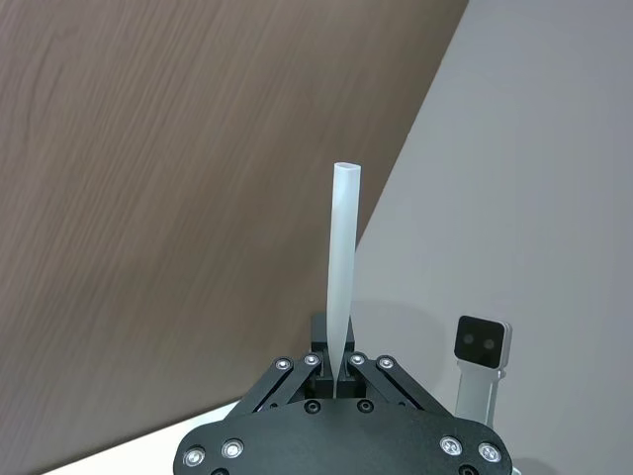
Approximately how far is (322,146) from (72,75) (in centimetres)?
34.8

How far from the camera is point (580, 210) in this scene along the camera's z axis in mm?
650

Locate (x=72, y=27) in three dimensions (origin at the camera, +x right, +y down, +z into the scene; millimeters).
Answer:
(-157, -137, 249)

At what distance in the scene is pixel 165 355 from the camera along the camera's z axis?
46.2 centimetres

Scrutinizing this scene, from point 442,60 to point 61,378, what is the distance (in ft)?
2.720

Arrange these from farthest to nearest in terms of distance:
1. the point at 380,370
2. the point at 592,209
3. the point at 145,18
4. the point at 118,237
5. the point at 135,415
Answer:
the point at 592,209, the point at 135,415, the point at 118,237, the point at 145,18, the point at 380,370

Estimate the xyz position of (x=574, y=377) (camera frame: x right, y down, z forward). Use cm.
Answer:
(42.1, 22.5, 62.7)

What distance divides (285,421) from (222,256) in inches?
14.24

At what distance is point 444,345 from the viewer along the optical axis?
0.732 meters

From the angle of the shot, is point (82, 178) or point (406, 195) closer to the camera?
point (82, 178)

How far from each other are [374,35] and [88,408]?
0.586 meters

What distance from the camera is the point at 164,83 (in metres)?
0.319

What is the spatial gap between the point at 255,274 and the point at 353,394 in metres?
0.405

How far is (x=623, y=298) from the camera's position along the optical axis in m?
0.606

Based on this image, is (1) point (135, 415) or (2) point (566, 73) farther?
(2) point (566, 73)

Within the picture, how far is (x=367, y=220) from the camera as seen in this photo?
82.2 centimetres

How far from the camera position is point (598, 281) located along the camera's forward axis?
0.625 meters

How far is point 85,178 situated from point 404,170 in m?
0.633

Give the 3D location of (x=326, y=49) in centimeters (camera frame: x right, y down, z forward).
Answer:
(1.4, -23.4, 47.8)

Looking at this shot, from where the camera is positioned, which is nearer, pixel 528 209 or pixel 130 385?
pixel 130 385

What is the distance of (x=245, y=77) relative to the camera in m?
0.389

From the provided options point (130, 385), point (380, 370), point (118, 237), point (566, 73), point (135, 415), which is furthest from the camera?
point (566, 73)

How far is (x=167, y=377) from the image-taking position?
1.584 feet
